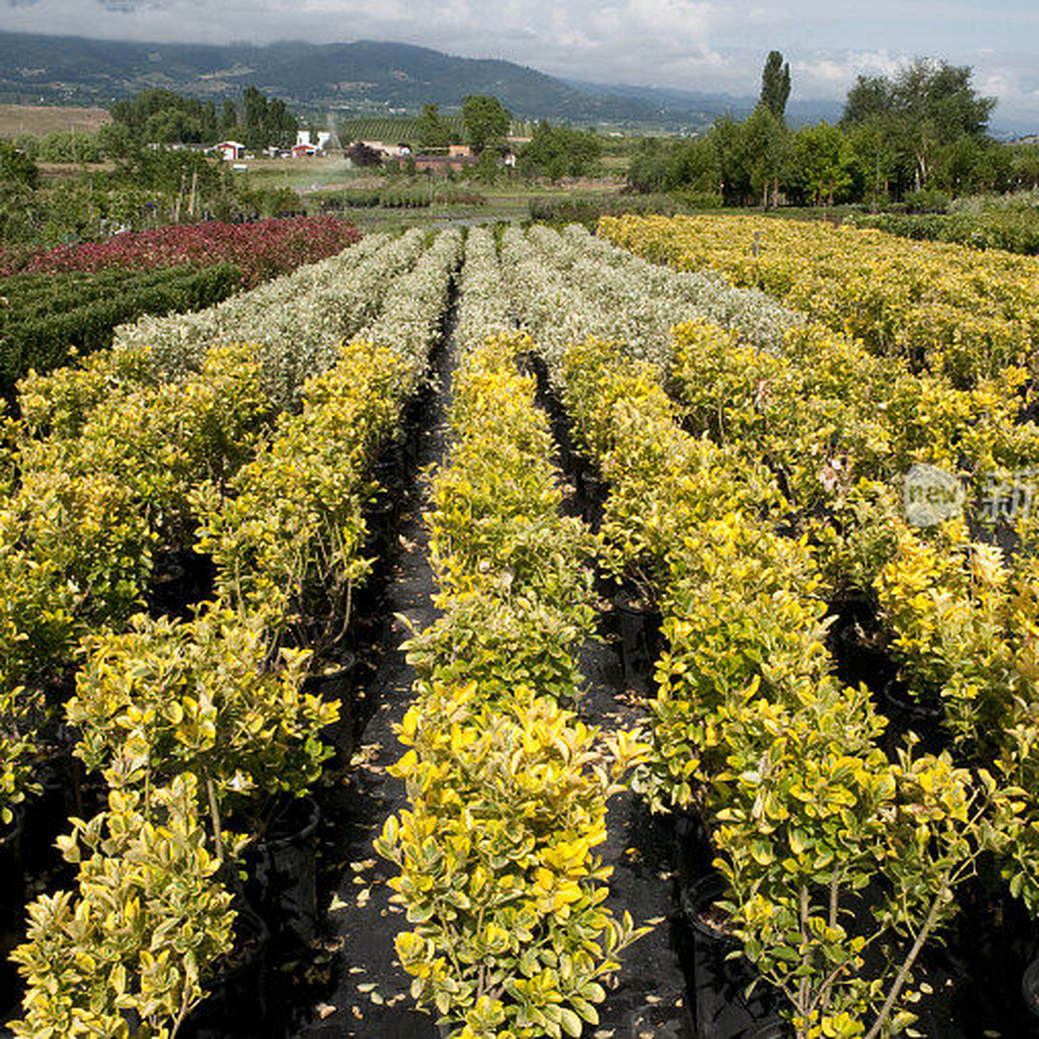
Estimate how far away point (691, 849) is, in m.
4.312
